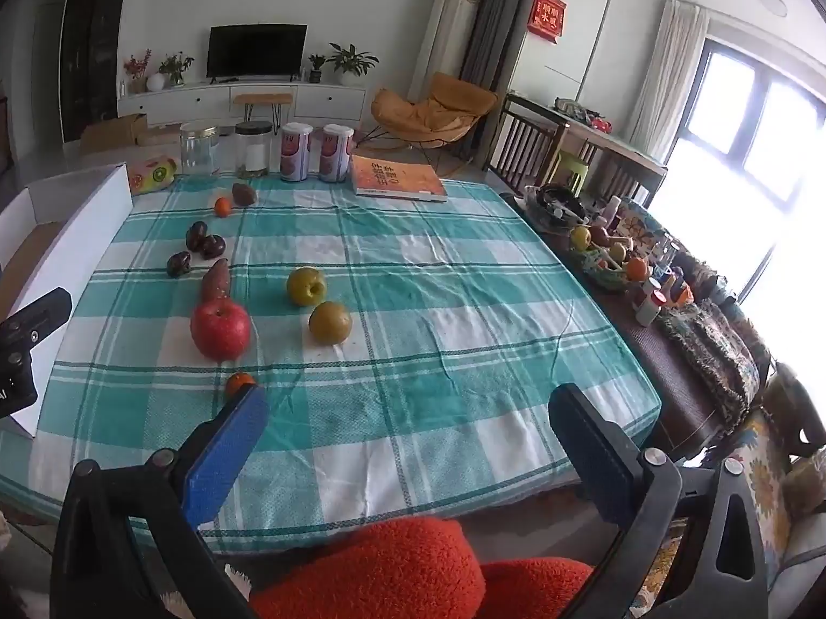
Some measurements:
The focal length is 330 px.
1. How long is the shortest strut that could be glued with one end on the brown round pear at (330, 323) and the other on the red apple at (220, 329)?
6.3 centimeters
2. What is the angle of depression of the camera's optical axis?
43°
